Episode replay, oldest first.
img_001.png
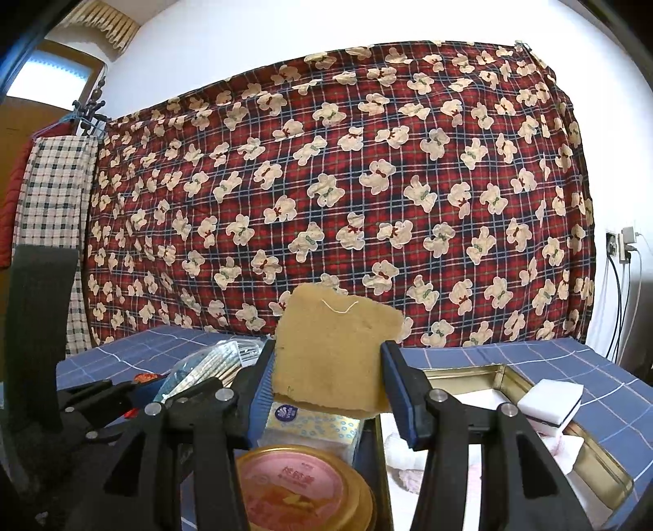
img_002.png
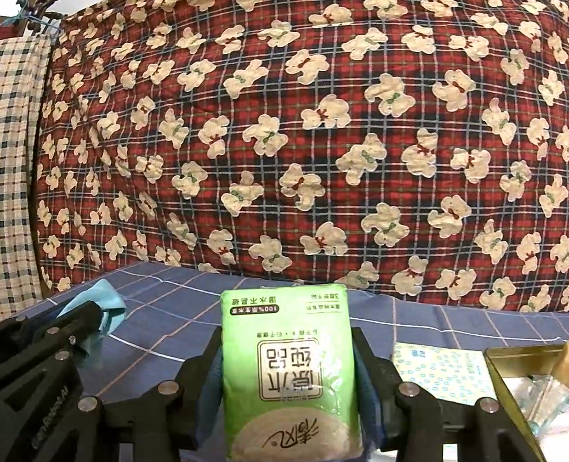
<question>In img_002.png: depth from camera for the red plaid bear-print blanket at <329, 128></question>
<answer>~16.3 in</answer>
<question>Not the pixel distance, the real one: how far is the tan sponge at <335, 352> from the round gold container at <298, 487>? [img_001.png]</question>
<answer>~4.1 in</answer>
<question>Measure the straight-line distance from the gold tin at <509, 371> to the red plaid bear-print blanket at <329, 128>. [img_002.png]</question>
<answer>~16.0 in</answer>
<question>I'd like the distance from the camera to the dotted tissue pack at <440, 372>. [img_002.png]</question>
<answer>~6.9 in</answer>
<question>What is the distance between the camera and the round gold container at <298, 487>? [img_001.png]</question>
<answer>~4.8 in</answer>
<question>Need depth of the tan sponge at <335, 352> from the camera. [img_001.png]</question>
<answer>~4.4 in</answer>
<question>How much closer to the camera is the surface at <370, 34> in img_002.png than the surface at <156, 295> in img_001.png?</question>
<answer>10.6 in</answer>
